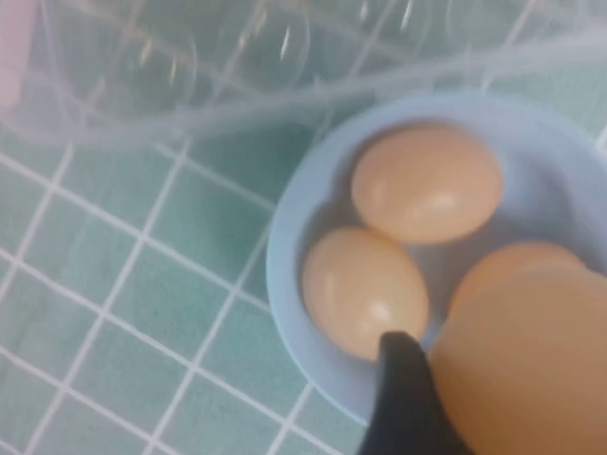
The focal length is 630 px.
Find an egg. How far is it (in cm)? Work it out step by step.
Pixel: (364, 288)
Edge pixels: (312, 317), (415, 264)
Span in the image = sqrt((415 - 312)^2 + (317 - 264)^2) = 116 px
Actual span: about 4.2 cm
Distance = focal length * actual span / span in the image = 630 * 4.2 / 116 = 22.8 cm
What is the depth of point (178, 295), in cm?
28.0
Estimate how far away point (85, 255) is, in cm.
28.9
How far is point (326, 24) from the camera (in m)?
0.258
